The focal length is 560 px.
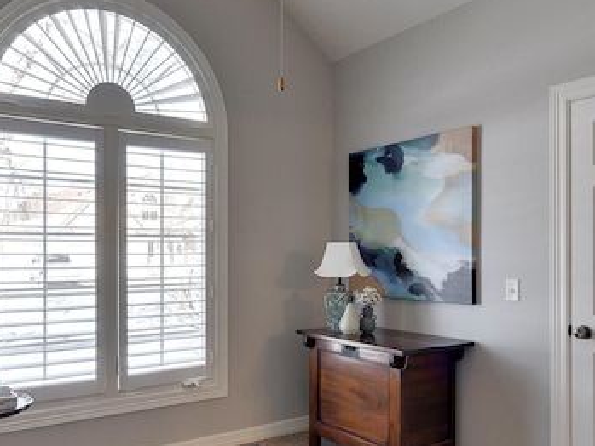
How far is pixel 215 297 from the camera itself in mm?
3711

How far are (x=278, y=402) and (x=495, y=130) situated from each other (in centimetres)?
236

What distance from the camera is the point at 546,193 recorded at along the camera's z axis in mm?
3017

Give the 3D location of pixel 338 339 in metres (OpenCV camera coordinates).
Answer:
(0.25, 0.74, 3.46)

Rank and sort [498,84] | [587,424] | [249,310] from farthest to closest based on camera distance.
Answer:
[249,310] → [498,84] → [587,424]

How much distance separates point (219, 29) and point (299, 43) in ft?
2.27

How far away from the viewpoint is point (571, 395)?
283 cm

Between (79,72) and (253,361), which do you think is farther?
(253,361)

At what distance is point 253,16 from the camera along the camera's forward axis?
160 inches

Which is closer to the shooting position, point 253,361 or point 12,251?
point 12,251

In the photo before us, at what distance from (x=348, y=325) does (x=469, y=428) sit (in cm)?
94

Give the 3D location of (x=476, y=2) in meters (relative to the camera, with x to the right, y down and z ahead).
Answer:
(1.04, -1.28, 3.45)

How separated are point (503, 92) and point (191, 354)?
2.47 m

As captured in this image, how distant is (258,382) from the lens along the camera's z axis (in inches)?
155

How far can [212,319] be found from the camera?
3693 millimetres

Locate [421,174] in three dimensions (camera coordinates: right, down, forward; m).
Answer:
(0.79, -0.30, 3.66)

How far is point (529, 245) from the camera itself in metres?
3.08

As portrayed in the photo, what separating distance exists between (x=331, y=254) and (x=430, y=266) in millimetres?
649

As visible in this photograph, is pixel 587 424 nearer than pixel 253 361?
Yes

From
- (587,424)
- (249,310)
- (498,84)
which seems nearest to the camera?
(587,424)

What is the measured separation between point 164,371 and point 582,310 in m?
2.41

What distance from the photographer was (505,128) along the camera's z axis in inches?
127

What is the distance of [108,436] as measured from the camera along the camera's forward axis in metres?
3.26
